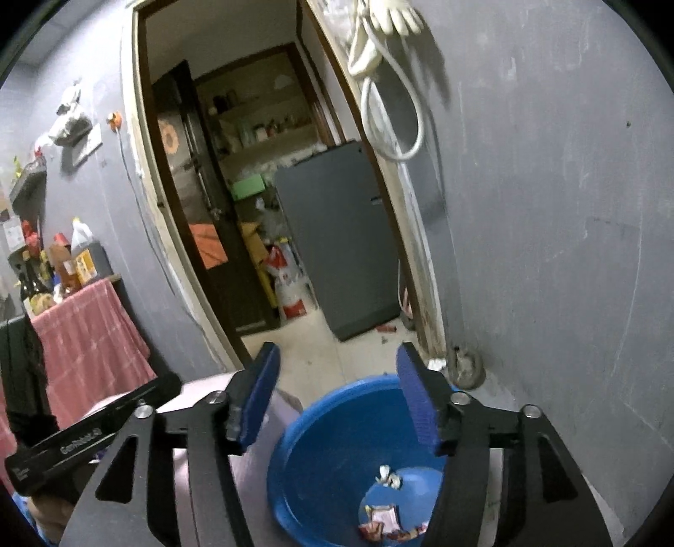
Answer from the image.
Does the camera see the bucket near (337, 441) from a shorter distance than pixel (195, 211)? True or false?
true
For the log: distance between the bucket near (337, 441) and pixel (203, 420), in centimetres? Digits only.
37.0
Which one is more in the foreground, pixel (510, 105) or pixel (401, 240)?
pixel (510, 105)
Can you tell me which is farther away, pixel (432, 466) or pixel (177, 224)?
pixel (177, 224)
